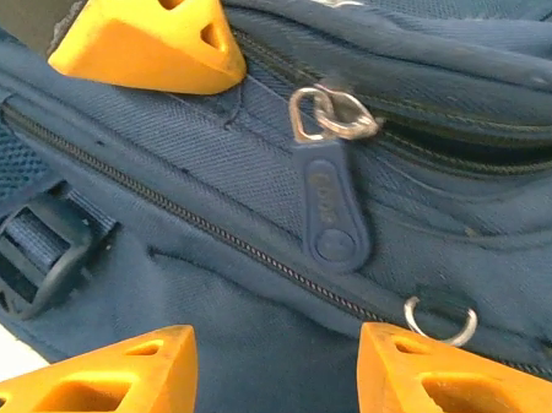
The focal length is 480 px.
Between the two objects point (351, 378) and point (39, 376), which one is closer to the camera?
point (39, 376)

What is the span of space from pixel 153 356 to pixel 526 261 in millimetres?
82

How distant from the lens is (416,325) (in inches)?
4.37

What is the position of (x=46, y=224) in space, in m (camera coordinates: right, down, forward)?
(-0.077, 0.006, 0.162)

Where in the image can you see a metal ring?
(438, 318)

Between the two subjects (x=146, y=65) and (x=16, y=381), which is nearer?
(x=16, y=381)

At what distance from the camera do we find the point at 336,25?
87 mm

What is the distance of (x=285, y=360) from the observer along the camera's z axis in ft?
0.470

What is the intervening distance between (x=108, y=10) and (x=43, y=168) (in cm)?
11.0

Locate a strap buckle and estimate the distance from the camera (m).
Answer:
(39, 250), 0.158 m

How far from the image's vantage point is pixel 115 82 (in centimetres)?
10.4

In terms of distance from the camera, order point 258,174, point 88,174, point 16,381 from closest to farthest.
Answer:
1. point 16,381
2. point 258,174
3. point 88,174

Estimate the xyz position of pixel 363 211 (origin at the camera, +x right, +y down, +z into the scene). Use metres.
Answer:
(0.019, 0.001, 0.108)

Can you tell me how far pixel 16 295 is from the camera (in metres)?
0.159

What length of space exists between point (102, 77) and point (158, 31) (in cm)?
2.3

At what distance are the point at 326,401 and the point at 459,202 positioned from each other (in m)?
0.071

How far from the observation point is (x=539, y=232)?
10.9 cm

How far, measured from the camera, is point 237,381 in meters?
0.146

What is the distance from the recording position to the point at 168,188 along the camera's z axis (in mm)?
128
